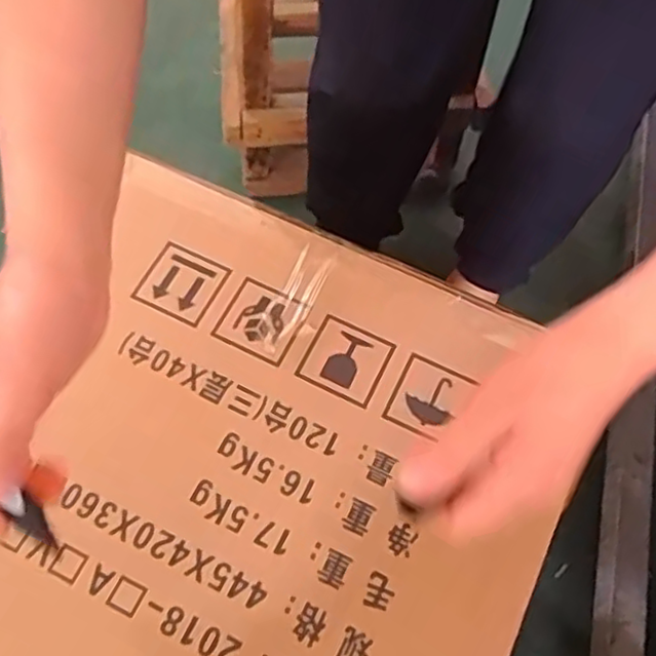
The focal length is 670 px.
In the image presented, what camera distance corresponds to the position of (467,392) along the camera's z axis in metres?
0.457

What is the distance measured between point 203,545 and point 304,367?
0.449 feet

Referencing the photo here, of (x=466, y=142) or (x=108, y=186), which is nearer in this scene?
(x=108, y=186)

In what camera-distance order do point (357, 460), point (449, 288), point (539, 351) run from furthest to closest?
point (449, 288) > point (357, 460) > point (539, 351)

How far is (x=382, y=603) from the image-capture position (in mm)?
393

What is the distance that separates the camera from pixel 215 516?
40.7 cm

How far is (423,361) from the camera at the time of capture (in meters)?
0.470

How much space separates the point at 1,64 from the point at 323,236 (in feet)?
0.858

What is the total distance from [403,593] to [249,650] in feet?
0.321

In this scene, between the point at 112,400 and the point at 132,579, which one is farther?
the point at 112,400

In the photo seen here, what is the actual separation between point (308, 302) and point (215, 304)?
0.067 m

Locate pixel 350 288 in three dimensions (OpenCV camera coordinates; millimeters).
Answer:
(16, -28, 491)

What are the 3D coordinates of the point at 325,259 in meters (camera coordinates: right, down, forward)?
(-0.002, -0.050, 0.500)

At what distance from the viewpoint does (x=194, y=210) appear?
0.514 metres

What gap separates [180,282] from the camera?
1.575ft

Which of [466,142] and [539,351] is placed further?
[466,142]

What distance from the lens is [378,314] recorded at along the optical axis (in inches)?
19.05

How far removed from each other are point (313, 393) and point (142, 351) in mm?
121

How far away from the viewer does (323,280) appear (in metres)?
0.491

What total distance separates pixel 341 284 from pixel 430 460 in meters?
0.208

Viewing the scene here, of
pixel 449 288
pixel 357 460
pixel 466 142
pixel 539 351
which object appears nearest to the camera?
pixel 539 351

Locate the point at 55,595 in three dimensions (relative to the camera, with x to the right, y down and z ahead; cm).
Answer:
(-16.4, 16.1, 38.2)

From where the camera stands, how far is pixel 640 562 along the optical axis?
75.5 cm
